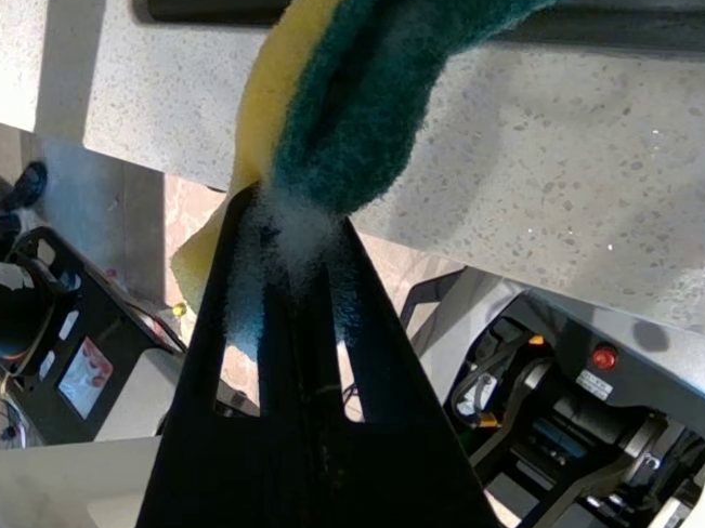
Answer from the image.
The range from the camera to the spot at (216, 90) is 42.0cm.
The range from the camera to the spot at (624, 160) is 28.7cm.
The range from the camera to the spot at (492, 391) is 111.5cm.
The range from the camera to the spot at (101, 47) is 49.1cm.
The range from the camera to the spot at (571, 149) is 29.9cm.
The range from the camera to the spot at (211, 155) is 43.8cm.
